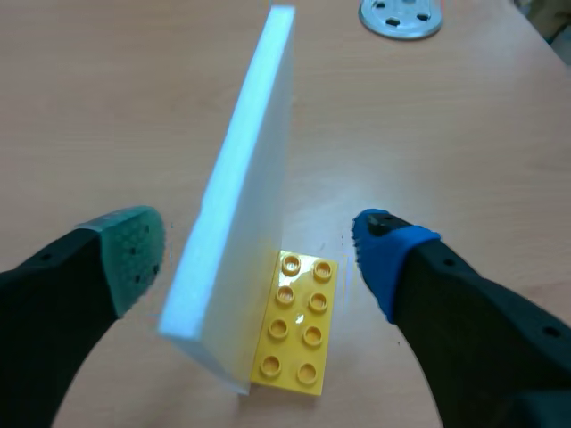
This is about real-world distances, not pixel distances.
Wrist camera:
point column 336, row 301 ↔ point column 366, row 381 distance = 4.4 cm
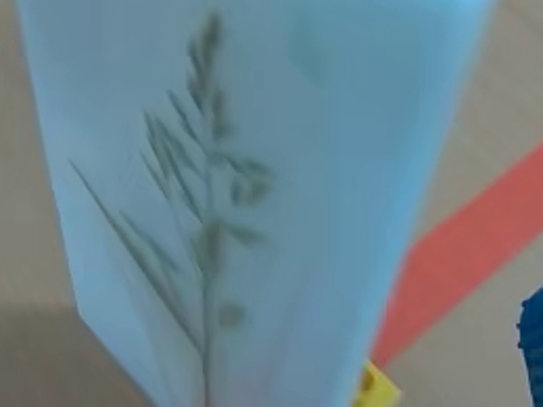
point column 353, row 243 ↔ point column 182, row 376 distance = 8.5 cm
